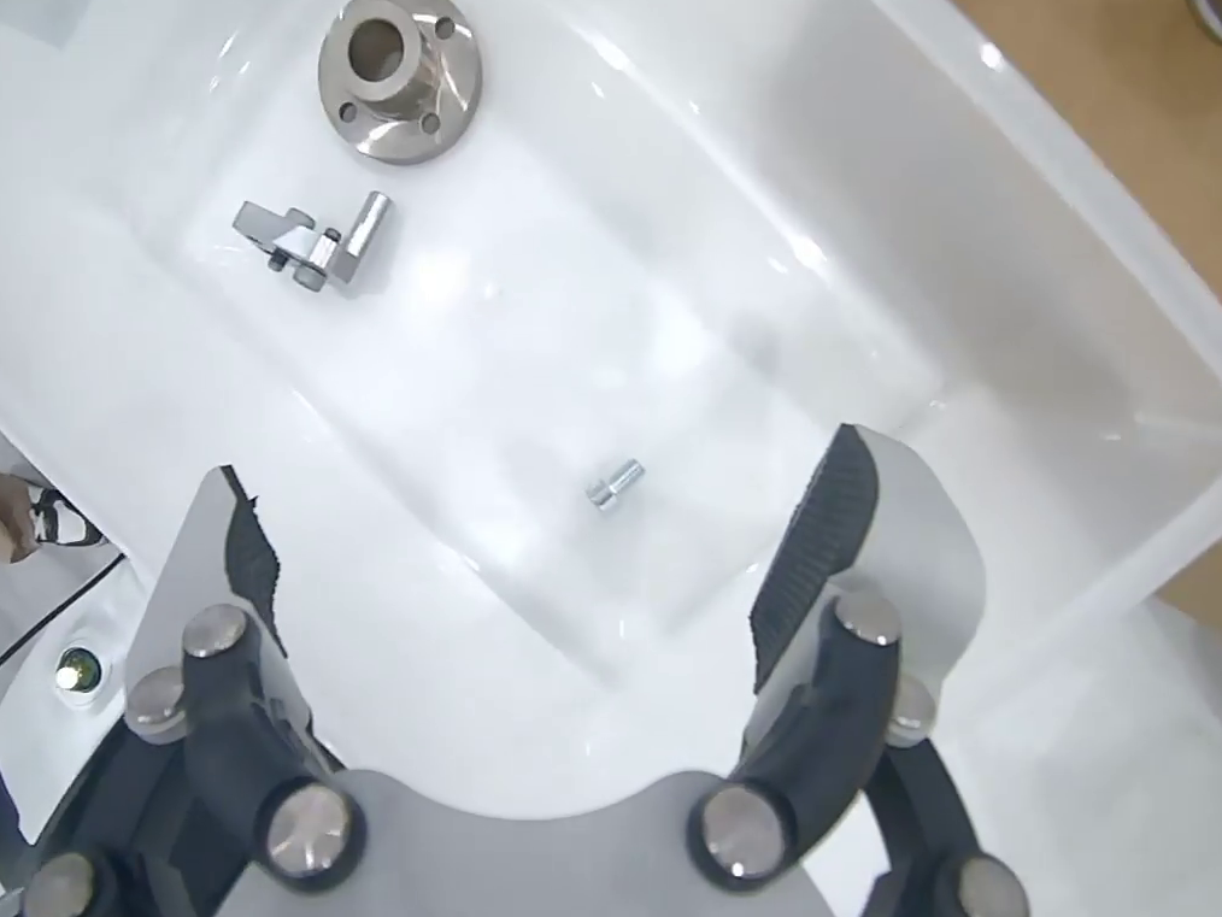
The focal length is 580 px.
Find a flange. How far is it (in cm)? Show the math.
Position in the image: (401, 74)
Edges: (317, 74), (482, 74)
Apparent size = 482 - 317 = 165 px
Physical size ~ 5.8 cm
Distance = focal length * physical size / apparent size = 580 * 5.8 / 165 = 20.4 cm
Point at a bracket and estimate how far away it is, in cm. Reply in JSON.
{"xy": [312, 236], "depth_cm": 20.0}
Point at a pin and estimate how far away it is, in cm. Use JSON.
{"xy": [614, 483], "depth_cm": 21.8}
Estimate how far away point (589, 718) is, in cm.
24.2
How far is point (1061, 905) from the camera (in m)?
0.230
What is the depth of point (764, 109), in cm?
18.6
